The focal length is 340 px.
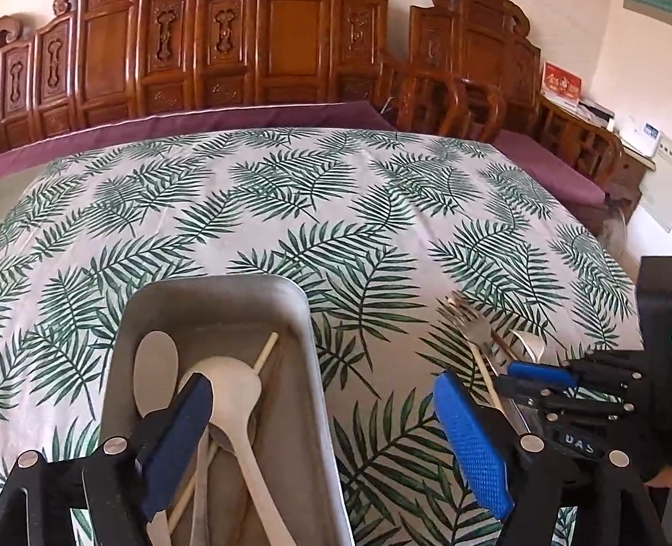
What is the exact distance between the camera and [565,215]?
49.7 cm

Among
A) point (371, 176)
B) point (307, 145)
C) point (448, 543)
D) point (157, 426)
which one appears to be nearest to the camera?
point (157, 426)

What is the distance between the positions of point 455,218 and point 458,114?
0.453 metres

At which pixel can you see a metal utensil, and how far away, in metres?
(199, 545), 0.130 metres

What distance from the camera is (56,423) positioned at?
163 mm

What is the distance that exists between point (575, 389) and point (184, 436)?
31.0cm

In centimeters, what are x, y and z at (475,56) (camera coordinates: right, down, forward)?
(59.8, -92.2, 113.4)

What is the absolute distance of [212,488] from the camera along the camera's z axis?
161 mm

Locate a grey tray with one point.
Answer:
[220,283]

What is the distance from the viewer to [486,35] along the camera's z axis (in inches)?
42.70

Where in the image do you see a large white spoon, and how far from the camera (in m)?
(237, 397), 0.188 m

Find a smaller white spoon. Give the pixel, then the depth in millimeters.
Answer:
(154, 364), 197 millimeters

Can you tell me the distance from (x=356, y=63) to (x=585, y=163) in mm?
1003

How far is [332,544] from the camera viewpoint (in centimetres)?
14.5

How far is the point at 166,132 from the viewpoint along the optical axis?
0.848 metres

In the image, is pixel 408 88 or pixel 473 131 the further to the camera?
pixel 408 88

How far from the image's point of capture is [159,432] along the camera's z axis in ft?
0.257

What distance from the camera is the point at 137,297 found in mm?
196

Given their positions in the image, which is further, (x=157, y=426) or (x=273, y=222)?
(x=273, y=222)

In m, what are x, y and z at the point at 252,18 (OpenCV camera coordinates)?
(-0.283, -0.904, 0.921)

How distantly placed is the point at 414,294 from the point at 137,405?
0.244 m
